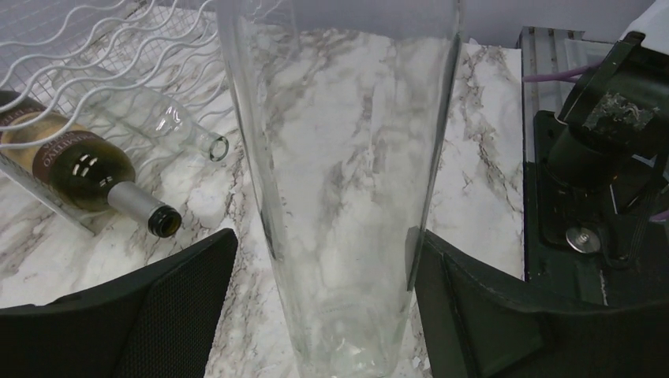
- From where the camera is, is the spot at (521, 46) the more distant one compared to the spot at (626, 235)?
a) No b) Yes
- b) Yes
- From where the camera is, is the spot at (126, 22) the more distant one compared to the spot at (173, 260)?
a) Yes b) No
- a) Yes
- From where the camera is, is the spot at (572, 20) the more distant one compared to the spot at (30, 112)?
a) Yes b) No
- a) Yes
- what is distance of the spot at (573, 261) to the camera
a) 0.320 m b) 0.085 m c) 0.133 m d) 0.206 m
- a) 0.320 m
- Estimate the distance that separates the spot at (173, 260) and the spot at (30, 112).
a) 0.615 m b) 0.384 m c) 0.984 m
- b) 0.384 m
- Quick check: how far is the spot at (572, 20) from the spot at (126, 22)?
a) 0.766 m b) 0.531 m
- a) 0.766 m
